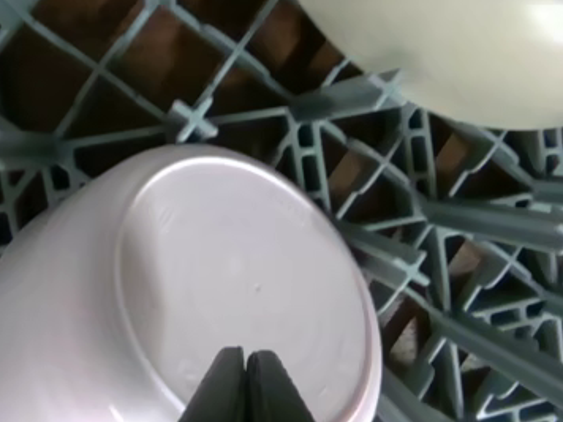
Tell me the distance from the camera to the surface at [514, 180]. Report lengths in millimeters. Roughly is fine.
246

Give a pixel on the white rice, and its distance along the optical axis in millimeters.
not in frame

